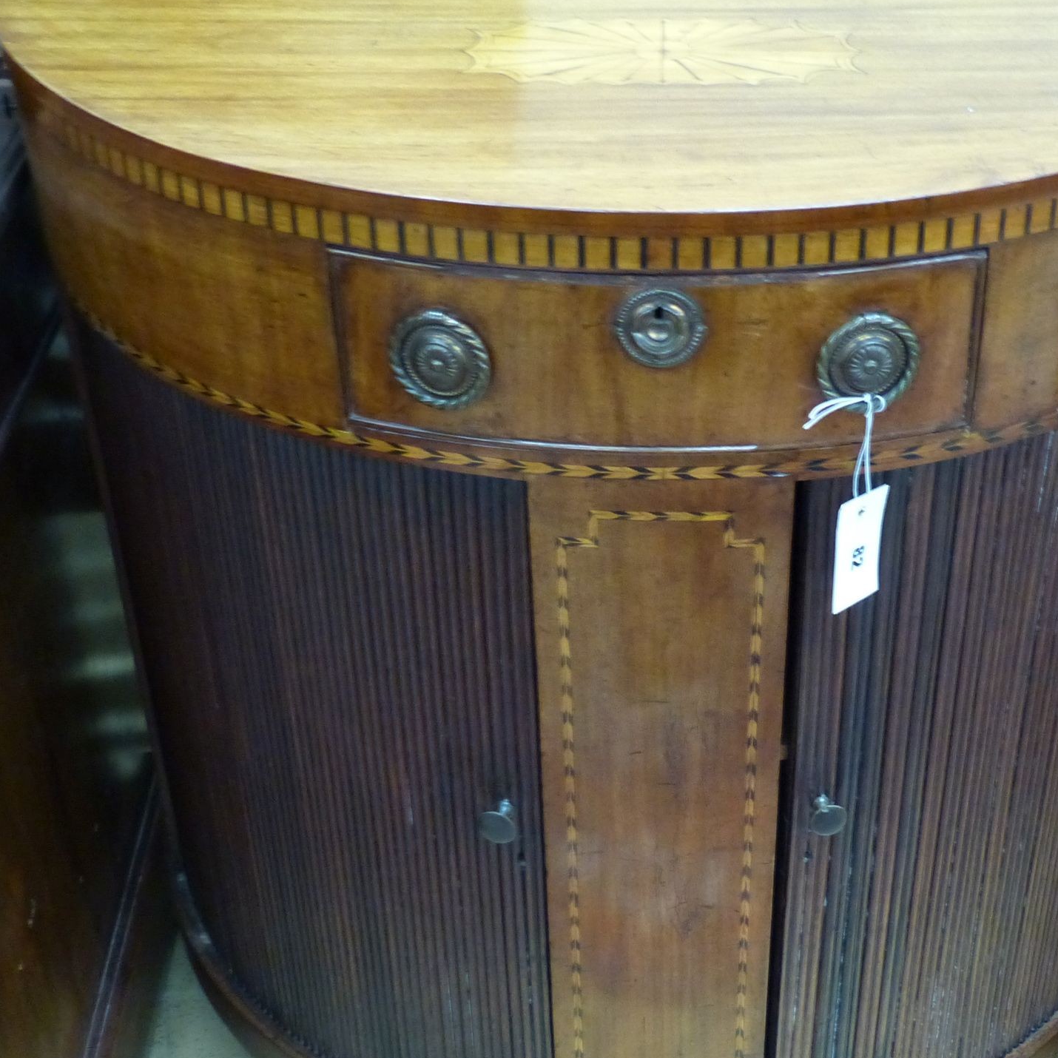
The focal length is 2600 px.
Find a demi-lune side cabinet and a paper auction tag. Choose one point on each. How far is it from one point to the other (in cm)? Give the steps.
Demi-lune side cabinet: at (646, 505), depth ≈ 132.5 cm
Paper auction tag: at (858, 548), depth ≈ 135.3 cm
Difference in the image plane ≈ 11.2 cm
Depth difference = 135.3 − 132.5 = 2.8 cm
Total distance = √(difference in the image plane² + depth difference²) = √(11.2² + 2.8²) = 11.5 cm
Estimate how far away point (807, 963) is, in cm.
154.1
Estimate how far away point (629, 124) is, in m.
1.310
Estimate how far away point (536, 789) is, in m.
1.452
